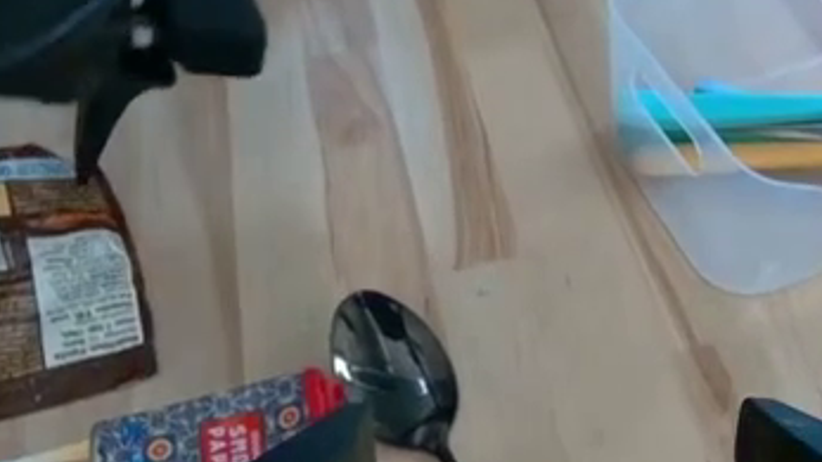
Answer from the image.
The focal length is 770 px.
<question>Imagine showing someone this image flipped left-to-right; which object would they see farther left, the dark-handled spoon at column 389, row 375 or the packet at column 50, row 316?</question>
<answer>The dark-handled spoon.</answer>
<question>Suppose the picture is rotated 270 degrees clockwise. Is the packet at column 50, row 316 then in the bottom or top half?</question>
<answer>Bottom.</answer>
